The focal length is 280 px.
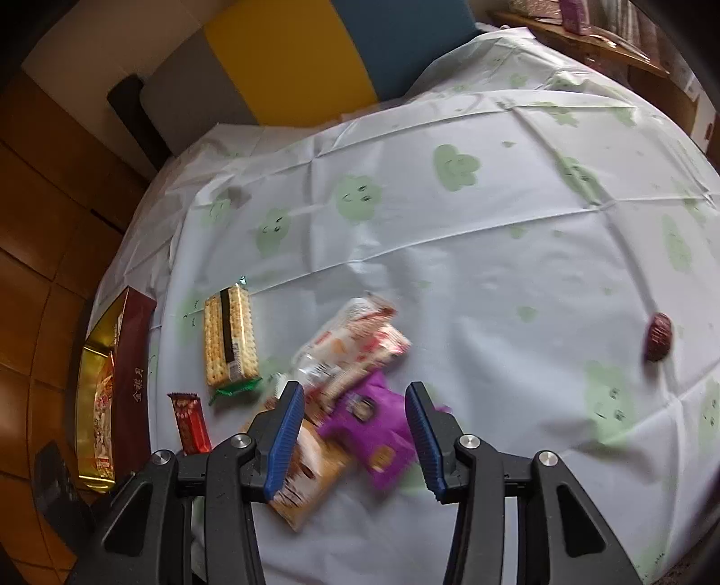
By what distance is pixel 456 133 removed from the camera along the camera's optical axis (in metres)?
0.235

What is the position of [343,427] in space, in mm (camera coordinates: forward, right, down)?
(147, -6, 64)

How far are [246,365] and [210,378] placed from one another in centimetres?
4.1

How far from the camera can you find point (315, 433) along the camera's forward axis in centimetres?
16.1

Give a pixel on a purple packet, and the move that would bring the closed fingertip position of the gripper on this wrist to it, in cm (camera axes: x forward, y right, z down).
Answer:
(373, 427), offset (0.7, 1.0, 2.2)

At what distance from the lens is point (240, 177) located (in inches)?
13.45

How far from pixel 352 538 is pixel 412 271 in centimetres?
19.4

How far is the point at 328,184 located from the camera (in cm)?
26.8

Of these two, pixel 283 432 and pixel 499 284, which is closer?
pixel 283 432

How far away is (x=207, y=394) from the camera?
0.224 m

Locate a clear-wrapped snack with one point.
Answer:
(351, 346)

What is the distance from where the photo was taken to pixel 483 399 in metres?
0.148

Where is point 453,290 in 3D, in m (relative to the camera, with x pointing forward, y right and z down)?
(0.181, 0.069, -0.016)

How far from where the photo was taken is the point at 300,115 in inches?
27.01

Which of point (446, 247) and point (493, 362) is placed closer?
point (493, 362)

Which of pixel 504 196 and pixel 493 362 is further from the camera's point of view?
pixel 504 196

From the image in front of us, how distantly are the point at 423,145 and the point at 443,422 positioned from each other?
0.889 ft

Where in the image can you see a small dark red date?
[658,336]

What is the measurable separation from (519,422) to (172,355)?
323 millimetres

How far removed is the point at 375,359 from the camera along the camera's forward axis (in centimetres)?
17.2
